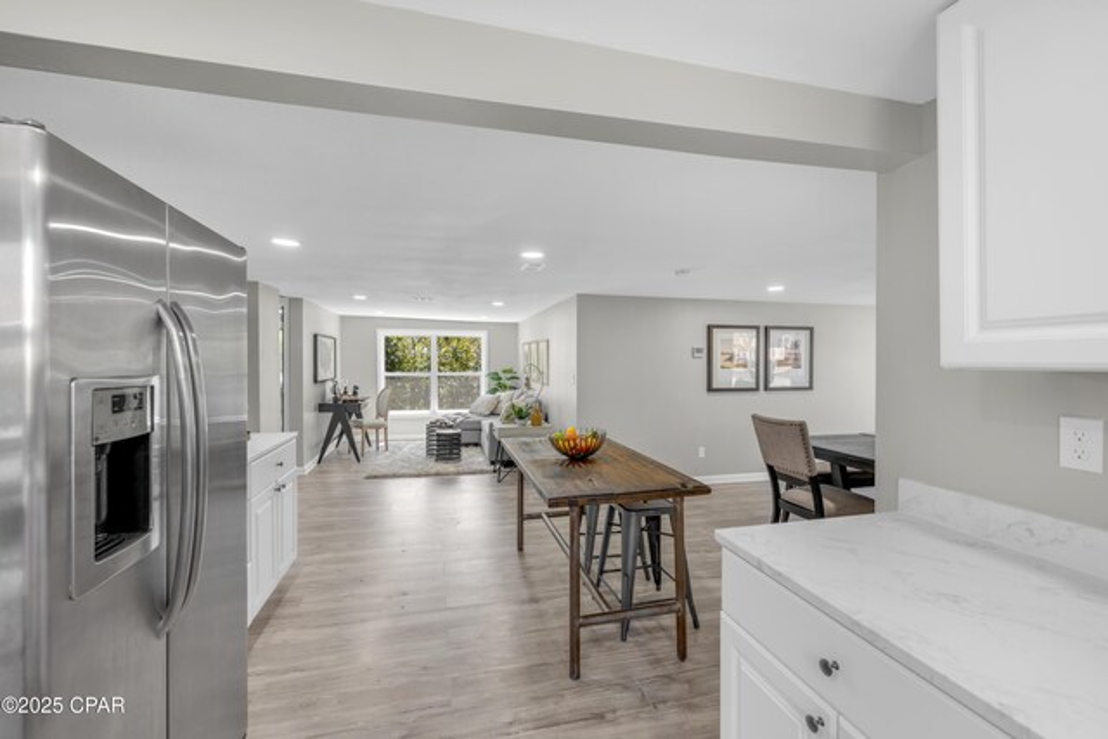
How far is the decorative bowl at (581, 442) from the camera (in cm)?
267.6
